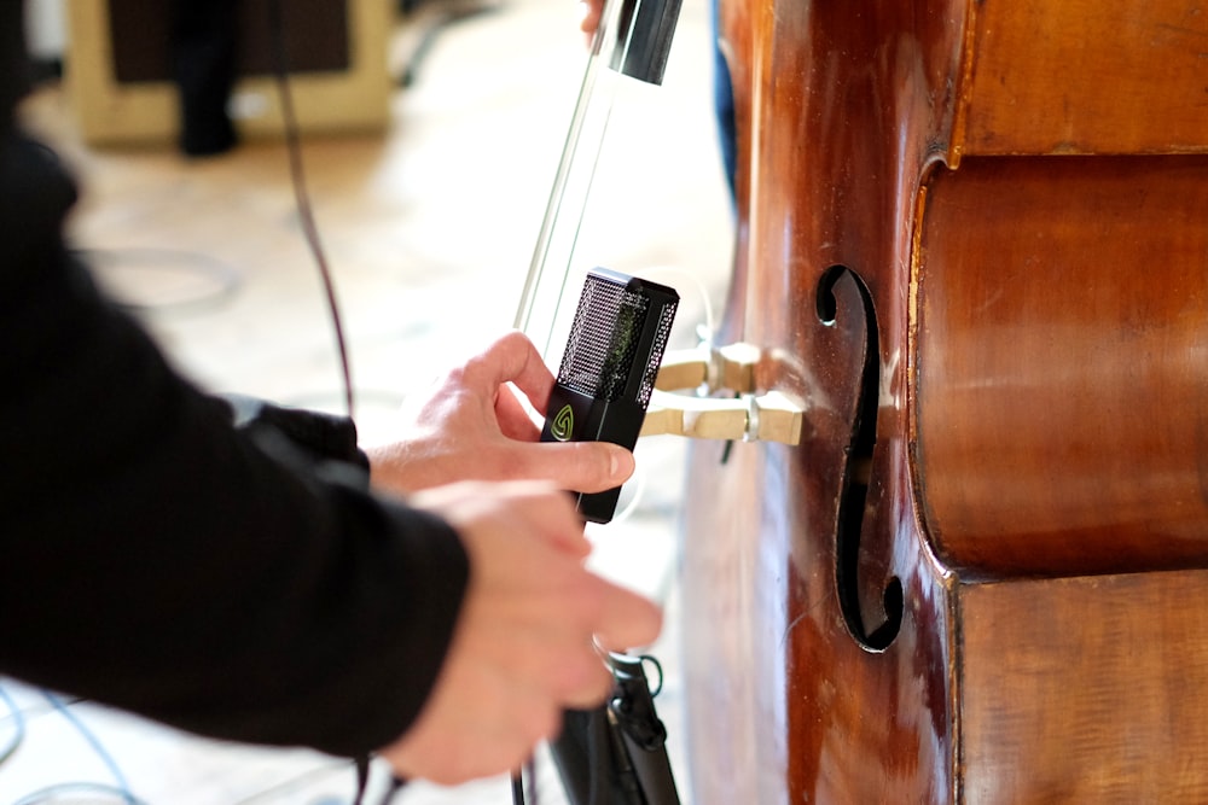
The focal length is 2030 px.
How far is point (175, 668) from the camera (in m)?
0.723
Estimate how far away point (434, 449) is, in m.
1.025
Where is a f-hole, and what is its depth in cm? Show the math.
Position in the image: (859, 468)
Edges: (844, 266), (870, 649)
Size in the image = √((870 - 844)² + (649 - 266)²) = 384 px
Real size ≈ 21.6 cm
Depth = focal length × real size / size in the image = 2030 × 21.6 / 384 = 114.2 cm
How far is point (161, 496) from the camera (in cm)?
72.1
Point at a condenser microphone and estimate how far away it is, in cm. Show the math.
Position in the image: (609, 369)
Edges: (580, 512), (631, 278)
Size in the image = √((631 - 580)² + (512 - 278)²) = 239 px
Real size ≈ 12.8 cm
Depth = focal length × real size / size in the image = 2030 × 12.8 / 239 = 108.7 cm
